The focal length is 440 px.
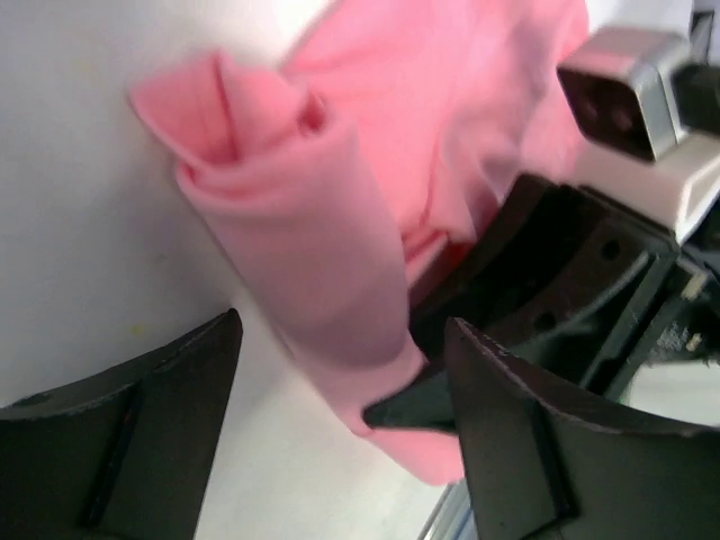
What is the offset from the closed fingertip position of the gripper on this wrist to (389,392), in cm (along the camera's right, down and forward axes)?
(1.8, 2.9, 2.4)

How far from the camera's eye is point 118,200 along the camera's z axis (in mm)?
113

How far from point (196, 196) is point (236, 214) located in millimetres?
12

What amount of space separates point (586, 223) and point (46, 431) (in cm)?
18.1

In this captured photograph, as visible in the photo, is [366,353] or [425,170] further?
[425,170]

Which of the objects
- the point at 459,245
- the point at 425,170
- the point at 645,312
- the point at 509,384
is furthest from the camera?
the point at 459,245

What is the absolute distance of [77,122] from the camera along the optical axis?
0.101m

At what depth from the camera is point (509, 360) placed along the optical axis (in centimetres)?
10.3

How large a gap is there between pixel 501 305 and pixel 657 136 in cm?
9.0

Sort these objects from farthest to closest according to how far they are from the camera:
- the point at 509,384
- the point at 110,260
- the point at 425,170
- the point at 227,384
the point at 425,170 → the point at 227,384 → the point at 110,260 → the point at 509,384

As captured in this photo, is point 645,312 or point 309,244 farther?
point 645,312

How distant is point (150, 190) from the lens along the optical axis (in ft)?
0.387

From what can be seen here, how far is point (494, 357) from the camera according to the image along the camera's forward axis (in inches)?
4.13

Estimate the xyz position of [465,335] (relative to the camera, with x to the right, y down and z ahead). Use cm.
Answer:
(3.0, 1.8, 12.4)

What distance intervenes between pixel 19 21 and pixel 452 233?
168mm

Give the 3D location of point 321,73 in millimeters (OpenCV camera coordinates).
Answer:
(-12, -65, 142)

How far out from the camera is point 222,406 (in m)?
0.133

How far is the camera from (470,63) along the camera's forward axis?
0.636ft

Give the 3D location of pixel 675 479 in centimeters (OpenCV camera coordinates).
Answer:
(3.3, 2.2, 4.6)

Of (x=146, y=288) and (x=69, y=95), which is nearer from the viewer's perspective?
(x=69, y=95)

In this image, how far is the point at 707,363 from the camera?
0.671 feet

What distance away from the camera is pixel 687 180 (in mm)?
148

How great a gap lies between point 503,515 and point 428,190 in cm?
13.8

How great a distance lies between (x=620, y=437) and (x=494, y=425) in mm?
48

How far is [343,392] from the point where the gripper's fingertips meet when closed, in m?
0.037

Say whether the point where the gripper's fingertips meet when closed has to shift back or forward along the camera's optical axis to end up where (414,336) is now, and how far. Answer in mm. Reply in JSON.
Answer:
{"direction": "forward", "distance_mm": 49}

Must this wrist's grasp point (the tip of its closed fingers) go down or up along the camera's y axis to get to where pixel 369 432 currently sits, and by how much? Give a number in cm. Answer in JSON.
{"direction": "down", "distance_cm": 4.9}
